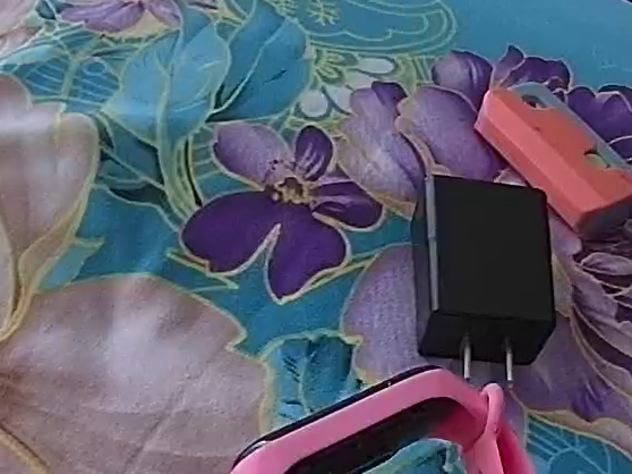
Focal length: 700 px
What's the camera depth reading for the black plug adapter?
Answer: Roughly 206 mm.
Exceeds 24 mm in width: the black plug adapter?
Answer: Yes.
